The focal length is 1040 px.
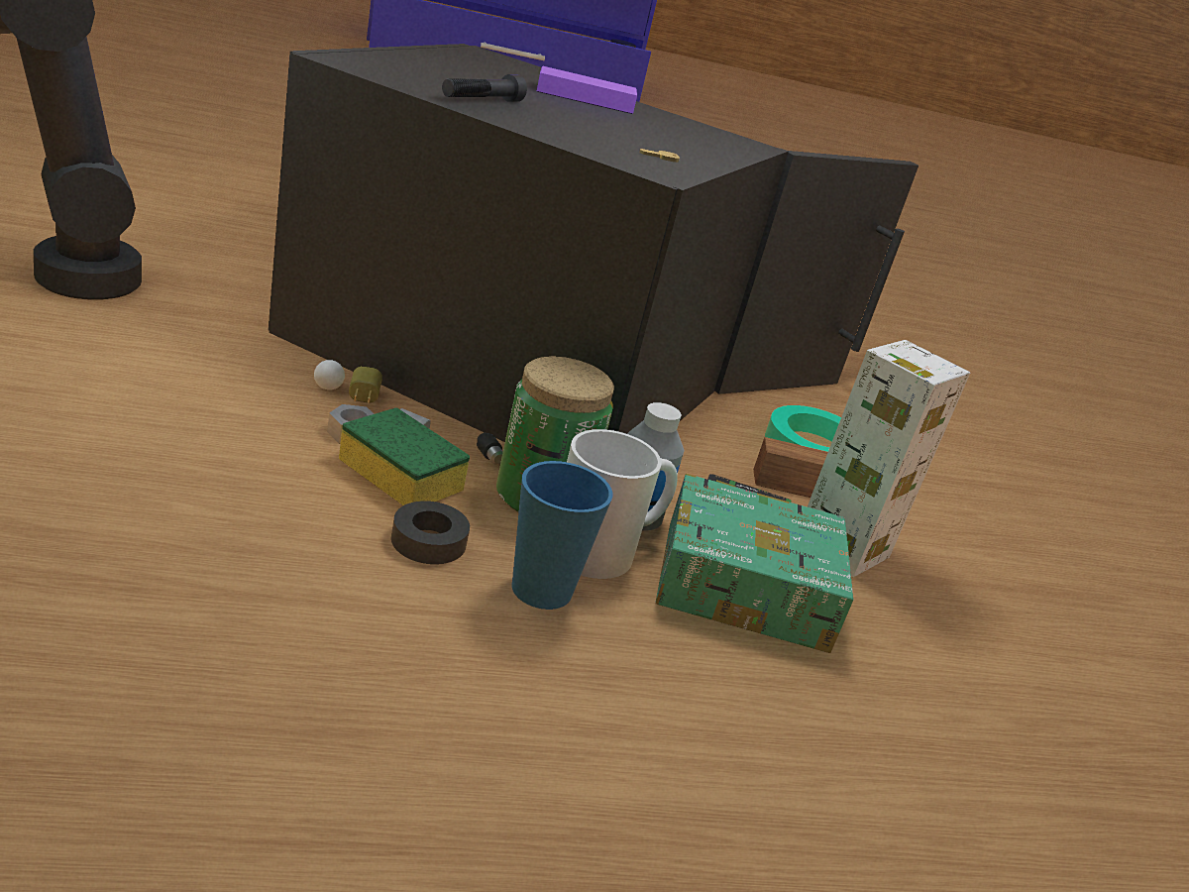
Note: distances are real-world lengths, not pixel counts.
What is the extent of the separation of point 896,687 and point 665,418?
286mm

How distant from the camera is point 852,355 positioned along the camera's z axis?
144.5 cm

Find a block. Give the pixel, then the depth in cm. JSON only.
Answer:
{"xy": [587, 89], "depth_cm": 106.9}

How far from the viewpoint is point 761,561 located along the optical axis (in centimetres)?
82.7

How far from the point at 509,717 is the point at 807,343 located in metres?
0.71

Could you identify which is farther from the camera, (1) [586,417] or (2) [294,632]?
(1) [586,417]

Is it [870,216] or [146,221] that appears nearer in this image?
[870,216]

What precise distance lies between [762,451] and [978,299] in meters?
0.96

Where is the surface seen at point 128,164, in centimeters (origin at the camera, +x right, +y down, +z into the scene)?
(-65.6, -39.7, 146.4)

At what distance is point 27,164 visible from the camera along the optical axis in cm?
137.8

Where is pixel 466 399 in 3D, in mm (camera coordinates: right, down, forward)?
(-126, -45, 1020)

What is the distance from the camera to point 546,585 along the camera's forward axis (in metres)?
0.79

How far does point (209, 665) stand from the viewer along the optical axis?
26.65 inches

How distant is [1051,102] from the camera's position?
3.97m

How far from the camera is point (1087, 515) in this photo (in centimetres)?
116.6

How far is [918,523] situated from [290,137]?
0.73 m

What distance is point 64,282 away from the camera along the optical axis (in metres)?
1.06

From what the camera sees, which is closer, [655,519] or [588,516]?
[588,516]

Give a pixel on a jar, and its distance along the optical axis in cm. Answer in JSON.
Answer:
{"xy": [551, 416], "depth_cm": 85.7}
